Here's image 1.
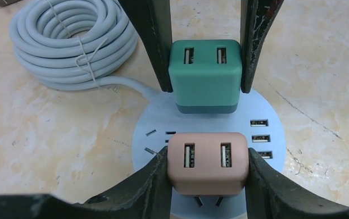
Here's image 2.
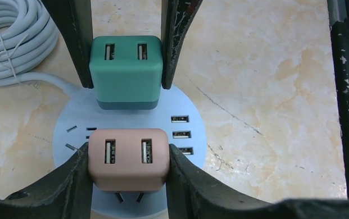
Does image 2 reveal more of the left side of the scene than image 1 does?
no
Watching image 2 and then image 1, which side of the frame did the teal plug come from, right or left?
left
